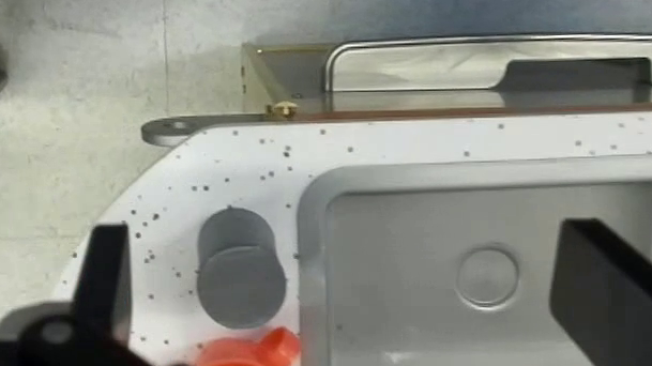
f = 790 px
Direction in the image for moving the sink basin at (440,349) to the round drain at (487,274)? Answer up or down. Up.
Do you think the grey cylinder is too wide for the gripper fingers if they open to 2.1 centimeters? Yes.
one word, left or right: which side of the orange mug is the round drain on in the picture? Right.
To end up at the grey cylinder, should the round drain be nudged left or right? Left.
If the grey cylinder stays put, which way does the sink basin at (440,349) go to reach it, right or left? Left.
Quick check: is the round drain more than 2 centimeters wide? Yes.
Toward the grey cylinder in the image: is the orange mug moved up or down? Up.
